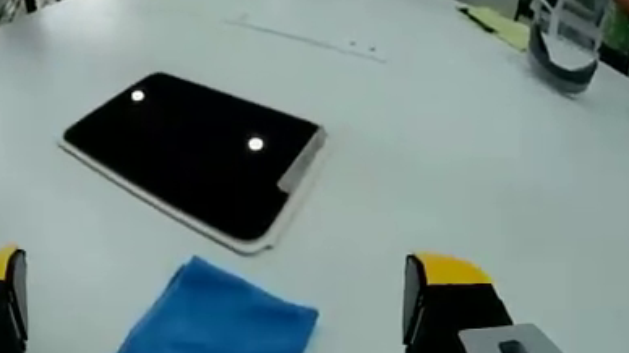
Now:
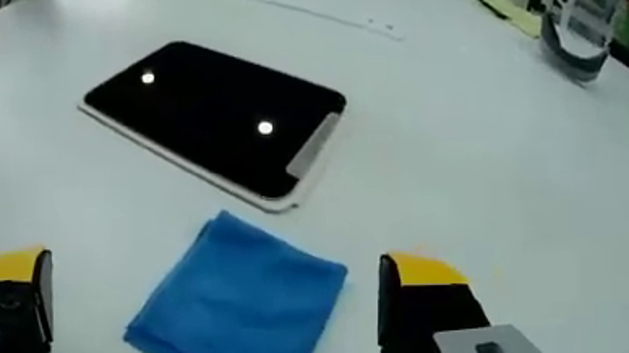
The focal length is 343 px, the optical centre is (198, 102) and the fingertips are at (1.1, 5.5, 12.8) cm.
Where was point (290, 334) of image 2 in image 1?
out of view
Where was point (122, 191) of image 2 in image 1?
[99, 233]
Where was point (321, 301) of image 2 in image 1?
[292, 344]
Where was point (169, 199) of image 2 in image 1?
[143, 242]
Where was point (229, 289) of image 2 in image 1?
[201, 333]
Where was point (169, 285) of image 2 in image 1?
[143, 329]
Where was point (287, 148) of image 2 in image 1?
[262, 185]
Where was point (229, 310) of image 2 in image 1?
[202, 352]
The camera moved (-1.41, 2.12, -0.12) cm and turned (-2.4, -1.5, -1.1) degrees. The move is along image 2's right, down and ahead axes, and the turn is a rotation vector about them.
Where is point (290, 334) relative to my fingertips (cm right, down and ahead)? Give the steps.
In image 1: out of view, so can't triangulate
Depth by eye ≈ 14.7 cm
Right of the camera ≈ 4.9 cm
Down from the camera ≈ 12.4 cm
From the fingertips = (right, down, depth) − fingertips = (4.9, 12.4, 14.7) − (1.1, 5.5, 12.8) = (3.8, 6.9, 1.9) cm
Between the fingers? no
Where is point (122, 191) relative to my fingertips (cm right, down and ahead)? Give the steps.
In image 1: (99, 233)
Lens distortion: too large to triangulate
Depth by eye ≈ 25.4 cm
Right of the camera ≈ -5.9 cm
Down from the camera ≈ 7.0 cm
From the fingertips = (right, down, depth) − fingertips = (-5.9, 7.0, 25.4) − (1.1, 5.5, 12.8) = (-7.0, 1.5, 12.6) cm
Between the fingers? no
